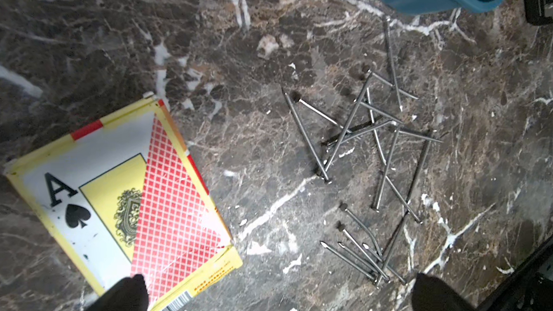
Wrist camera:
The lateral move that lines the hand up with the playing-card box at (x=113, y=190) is 8 centimetres to the left.
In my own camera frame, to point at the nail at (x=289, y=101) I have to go up.
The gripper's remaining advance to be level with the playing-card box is 4 centimetres.
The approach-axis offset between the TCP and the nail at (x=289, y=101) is 12 centimetres.
